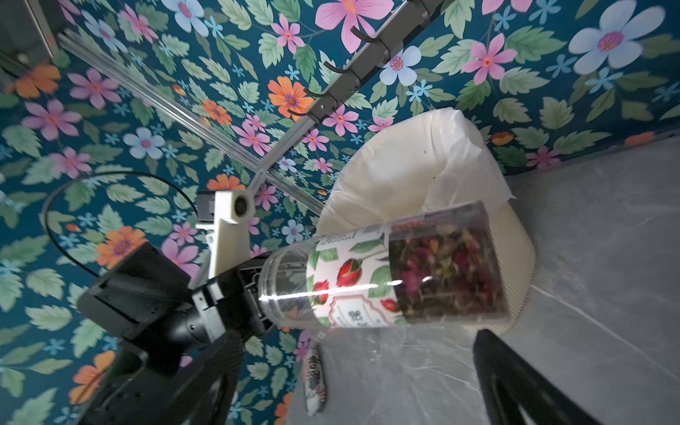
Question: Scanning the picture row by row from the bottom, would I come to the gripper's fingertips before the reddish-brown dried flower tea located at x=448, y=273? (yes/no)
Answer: Yes.

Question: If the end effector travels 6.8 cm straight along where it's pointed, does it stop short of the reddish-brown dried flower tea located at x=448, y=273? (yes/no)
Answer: No

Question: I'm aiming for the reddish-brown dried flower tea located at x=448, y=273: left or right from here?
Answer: Pretty sure it's right.

